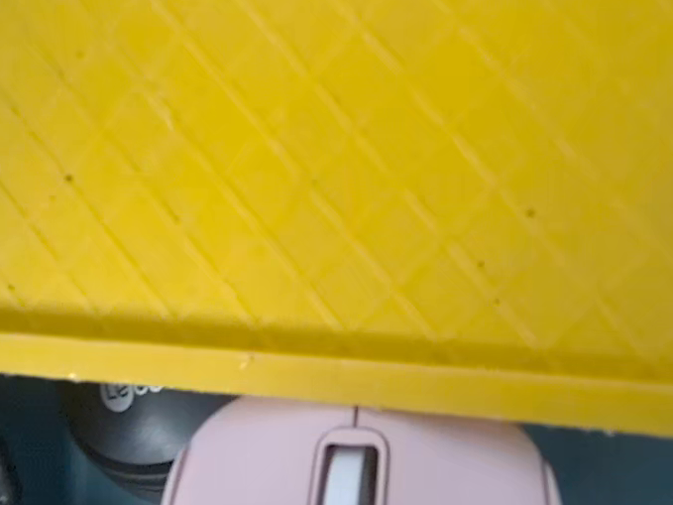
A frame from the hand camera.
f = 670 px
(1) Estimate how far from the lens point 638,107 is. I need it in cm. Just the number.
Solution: 9.1
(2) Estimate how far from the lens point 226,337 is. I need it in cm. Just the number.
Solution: 10.4
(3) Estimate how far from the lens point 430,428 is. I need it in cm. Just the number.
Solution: 9.8
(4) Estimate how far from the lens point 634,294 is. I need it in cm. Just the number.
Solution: 8.9
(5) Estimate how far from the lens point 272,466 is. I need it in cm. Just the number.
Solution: 9.5
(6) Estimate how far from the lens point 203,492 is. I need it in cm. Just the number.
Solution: 9.3
